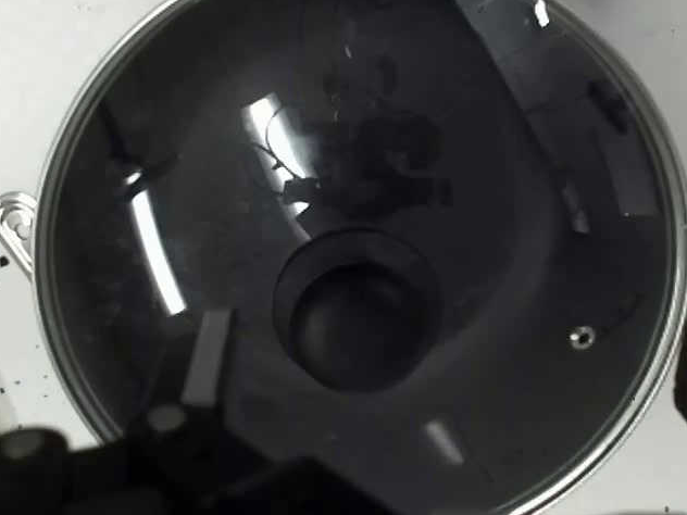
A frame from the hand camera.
Question: How wide is the dark round knob seen at [361, 322] where the fingers would close on it? Reply in plain English.
Answer: To grasp the dark round knob seen at [361, 322], the gripper must open about 1.7 inches.

Question: Which is nearer to us in this shot, the lid seen at [476, 273] or the dark round knob seen at [361, 322]? Reply in plain English.
Answer: Weighing the lid seen at [476, 273] against the dark round knob seen at [361, 322] for camera distance, the nearer is the dark round knob.

